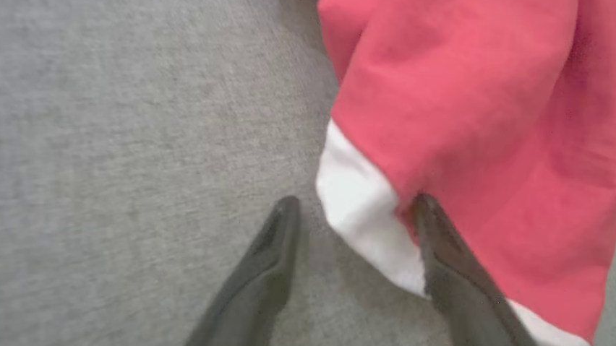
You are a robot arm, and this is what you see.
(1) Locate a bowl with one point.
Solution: not in this picture
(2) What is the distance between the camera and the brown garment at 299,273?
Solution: no brown garment in view
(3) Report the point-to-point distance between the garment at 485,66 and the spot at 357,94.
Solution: 3.5 centimeters
